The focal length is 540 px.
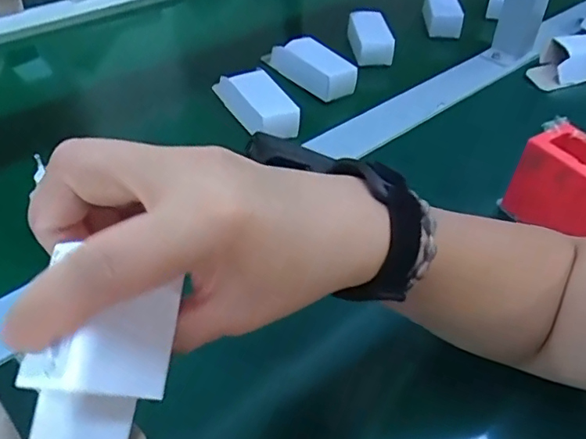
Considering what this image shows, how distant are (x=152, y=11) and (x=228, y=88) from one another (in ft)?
1.613

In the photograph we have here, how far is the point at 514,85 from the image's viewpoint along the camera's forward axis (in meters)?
0.628

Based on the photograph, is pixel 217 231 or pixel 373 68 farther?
pixel 373 68

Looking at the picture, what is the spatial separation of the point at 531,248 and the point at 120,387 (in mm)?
235

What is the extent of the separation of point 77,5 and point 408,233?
72.9 cm

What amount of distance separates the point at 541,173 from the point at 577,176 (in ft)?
0.084

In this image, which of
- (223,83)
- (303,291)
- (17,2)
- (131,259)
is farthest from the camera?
(17,2)

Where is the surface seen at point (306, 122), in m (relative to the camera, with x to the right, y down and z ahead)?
(0.016, -0.117, 0.647)

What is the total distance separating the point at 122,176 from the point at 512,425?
0.286 meters

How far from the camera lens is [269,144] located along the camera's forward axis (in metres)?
0.264

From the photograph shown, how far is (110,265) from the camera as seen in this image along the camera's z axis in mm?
153

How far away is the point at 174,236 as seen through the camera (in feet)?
0.524

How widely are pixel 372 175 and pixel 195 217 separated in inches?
3.67

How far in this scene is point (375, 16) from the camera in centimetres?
70.4

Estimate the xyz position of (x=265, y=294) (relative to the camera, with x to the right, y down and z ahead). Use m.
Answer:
(-0.009, 0.026, 0.188)

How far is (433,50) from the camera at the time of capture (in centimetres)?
77.1

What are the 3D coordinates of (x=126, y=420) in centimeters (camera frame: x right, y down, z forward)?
(-5.2, 6.3, 17.4)

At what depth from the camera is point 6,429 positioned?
162 millimetres

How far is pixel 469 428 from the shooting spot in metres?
0.337

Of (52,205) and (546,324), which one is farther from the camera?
(546,324)

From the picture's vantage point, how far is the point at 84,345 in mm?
158

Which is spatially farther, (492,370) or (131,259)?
(492,370)

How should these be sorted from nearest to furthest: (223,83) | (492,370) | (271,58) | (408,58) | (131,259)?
(131,259) → (492,370) → (223,83) → (271,58) → (408,58)
